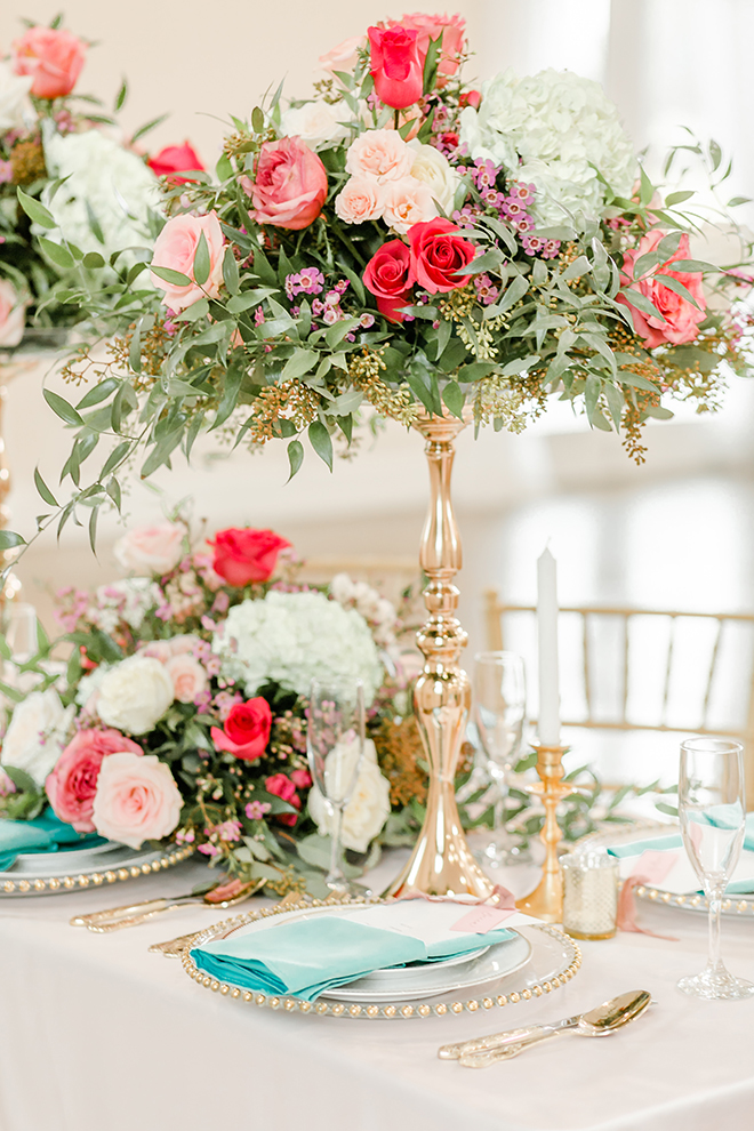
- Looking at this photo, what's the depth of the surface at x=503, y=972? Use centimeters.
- Roughly 161.6 cm.
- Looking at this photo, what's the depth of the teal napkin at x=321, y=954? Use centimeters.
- Roughly 160.4 cm.
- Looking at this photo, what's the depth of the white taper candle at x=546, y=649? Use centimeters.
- Roughly 185.5 cm.
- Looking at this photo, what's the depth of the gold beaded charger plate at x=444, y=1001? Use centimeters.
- Roughly 158.3 cm.
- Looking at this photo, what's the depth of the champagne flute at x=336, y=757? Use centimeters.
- Roughly 185.4 cm.
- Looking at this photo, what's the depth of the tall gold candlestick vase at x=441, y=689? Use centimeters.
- Roughly 186.5 cm.
